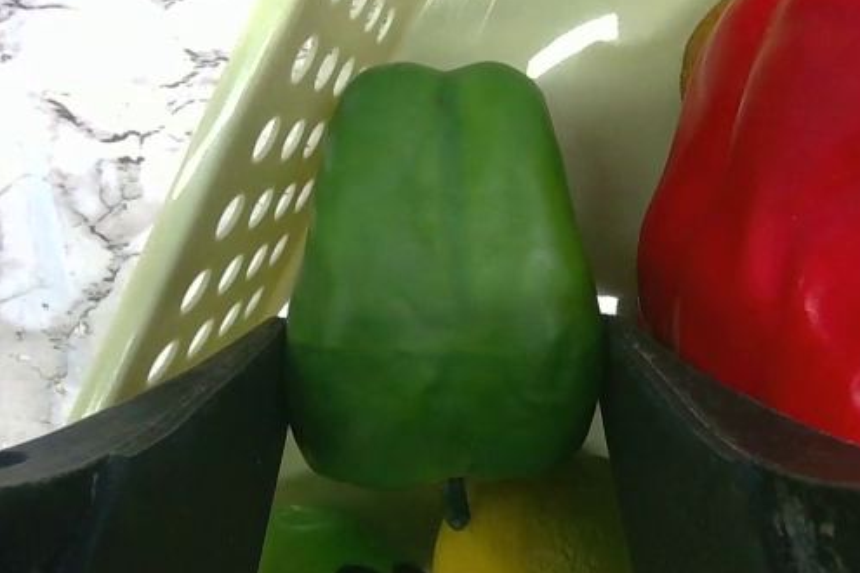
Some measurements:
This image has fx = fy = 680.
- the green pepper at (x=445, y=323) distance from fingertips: 0.029 m
